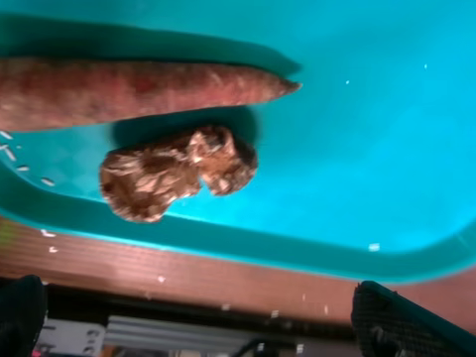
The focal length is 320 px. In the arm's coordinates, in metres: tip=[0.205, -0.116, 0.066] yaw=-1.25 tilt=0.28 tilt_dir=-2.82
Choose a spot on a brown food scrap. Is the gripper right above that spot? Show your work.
Brown food scrap: pixel (152, 173)
Spot straight below the gripper: (199, 166)
Offset right in the picture ≈ -0.019 m
Offset up in the picture ≈ -0.001 m
Picture right, in the arm's axes = (cos(yaw), sin(yaw)) = (cos(-1.25), sin(-1.25)) = (0.315, -0.949)
Picture up, in the arm's axes = (-sin(yaw), cos(yaw)) = (0.949, 0.315)
Move = offset right × picture right + offset up × picture up = -0.019 × (0.315, -0.949) + (-0.001) × (0.949, 0.315) = (-0.007, 0.018) m
New position = tip + move = (0.205, -0.116) + (-0.007, 0.018) = (0.198, -0.098) m
Length of the move = √((-0.007)² + 0.018²) = 0.019 m
Lined up (within 0.02 m)? 0.019 < 0.02, so yes
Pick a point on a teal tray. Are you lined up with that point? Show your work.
Teal tray: pixel (374, 202)
Spot straight below the gripper: (199, 166)
Offset right in the picture ≈ 0.099 m
Offset up in the picture ≈ -0.042 m
Picture right, in the arm's axes = (cos(yaw), sin(yaw)) = (cos(-1.25), sin(-1.25)) = (0.315, -0.949)
Picture up, in the arm's axes = (-sin(yaw), cos(yaw)) = (0.949, 0.315)
Move = offset right × picture right + offset up × picture up = 0.099 × (0.315, -0.949) + (-0.042) × (0.949, 0.315) = (-0.009, -0.107) m
New position = tip + move = (0.205, -0.116) + (-0.009, -0.107) = (0.196, -0.223) m
Length of the move = √((-0.009)² + (-0.107)²) = 0.107 m
Lined up (within 0.02 m)? 0.107 ≥ 0.02, so no
